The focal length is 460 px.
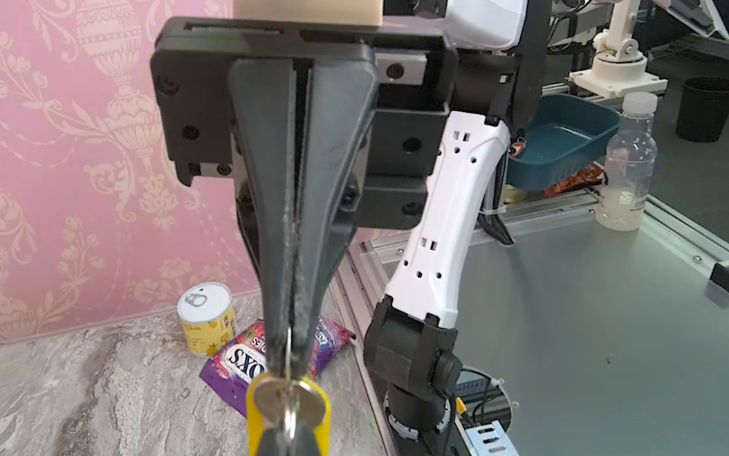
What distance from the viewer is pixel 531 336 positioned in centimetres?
66.0

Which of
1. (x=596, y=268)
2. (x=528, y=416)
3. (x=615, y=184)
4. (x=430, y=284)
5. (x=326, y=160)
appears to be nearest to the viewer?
(x=326, y=160)

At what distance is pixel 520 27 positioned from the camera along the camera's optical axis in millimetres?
430

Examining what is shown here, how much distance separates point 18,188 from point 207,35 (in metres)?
0.648

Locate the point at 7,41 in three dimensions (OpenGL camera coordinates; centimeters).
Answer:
(-45.2, 22.0, -50.9)

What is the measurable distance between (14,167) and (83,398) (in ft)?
1.033

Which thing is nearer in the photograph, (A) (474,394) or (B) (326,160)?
(B) (326,160)

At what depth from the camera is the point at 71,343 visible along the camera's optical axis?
64.6cm

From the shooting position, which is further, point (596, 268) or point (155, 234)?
point (596, 268)

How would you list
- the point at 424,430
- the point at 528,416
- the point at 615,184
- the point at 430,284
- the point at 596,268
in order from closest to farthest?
the point at 430,284, the point at 424,430, the point at 528,416, the point at 596,268, the point at 615,184

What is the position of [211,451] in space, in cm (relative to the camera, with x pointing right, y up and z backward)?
(-17.5, -23.3, -52.5)

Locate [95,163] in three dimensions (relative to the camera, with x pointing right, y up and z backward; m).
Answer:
(-0.392, 0.087, -0.619)

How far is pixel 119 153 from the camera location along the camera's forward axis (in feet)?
2.045

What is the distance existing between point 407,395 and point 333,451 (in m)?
0.106

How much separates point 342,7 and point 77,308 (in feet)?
2.526

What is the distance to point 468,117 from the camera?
0.471m

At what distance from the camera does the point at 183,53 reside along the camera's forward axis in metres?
0.132

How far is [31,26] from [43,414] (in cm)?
46.1

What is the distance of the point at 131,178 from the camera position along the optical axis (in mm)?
647

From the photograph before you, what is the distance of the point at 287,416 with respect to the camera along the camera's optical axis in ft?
0.312

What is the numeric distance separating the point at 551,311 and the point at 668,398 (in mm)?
149

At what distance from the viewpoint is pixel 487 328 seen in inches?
26.32
